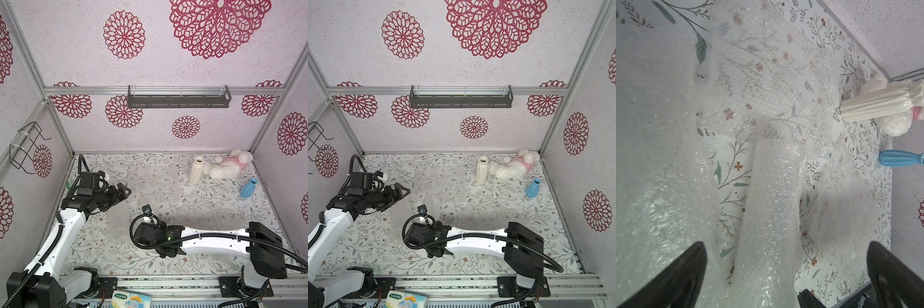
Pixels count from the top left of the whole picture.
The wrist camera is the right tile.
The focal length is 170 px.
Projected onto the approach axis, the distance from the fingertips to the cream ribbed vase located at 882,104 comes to 33.9 cm.
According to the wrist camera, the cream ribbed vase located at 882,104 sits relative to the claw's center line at 0.2 cm up.
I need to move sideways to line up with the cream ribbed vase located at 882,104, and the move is 21.6 cm right.
